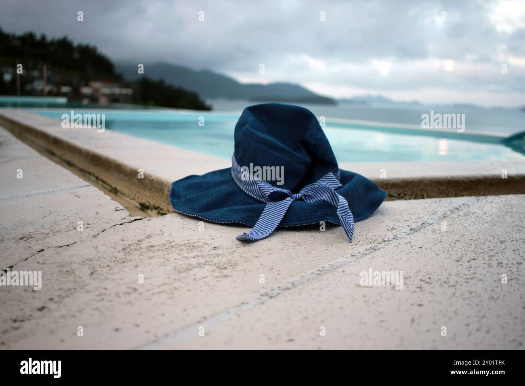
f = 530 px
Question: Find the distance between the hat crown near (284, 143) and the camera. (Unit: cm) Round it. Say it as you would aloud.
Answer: Ninety centimetres

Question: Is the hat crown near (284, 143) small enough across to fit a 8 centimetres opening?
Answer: No

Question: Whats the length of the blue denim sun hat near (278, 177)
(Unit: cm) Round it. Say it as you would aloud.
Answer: Thirty-six centimetres

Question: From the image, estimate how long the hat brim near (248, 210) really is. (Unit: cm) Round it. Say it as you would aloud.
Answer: Thirty-six centimetres

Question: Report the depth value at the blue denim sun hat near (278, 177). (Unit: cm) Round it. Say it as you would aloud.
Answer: Eighty-nine centimetres

